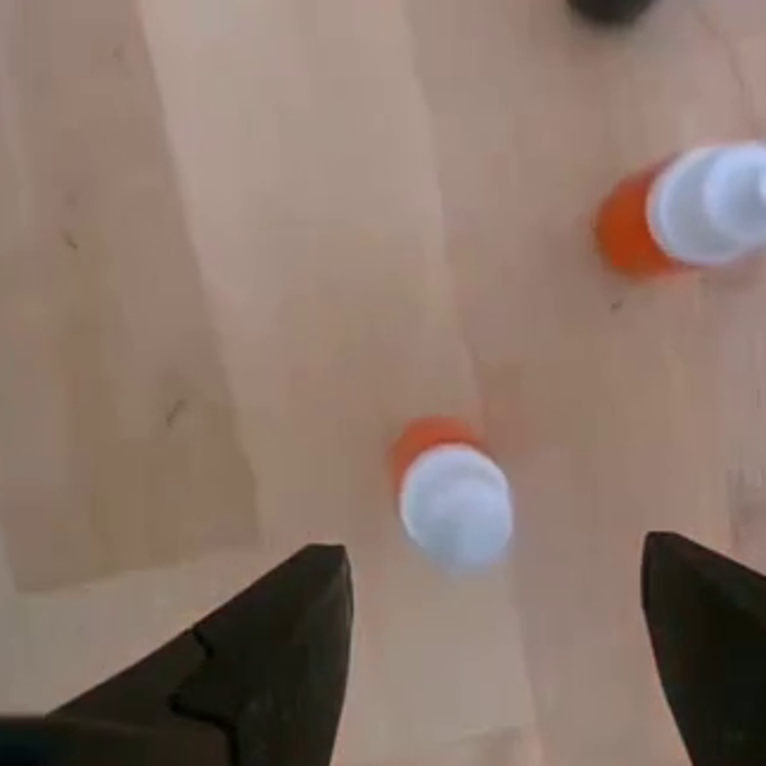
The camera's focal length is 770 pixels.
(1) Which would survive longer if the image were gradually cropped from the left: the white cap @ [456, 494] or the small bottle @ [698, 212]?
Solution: the small bottle
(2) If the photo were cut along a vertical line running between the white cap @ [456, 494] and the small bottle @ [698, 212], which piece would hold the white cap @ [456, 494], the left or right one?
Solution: left
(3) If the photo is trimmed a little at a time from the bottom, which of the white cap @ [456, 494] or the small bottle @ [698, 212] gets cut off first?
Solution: the white cap
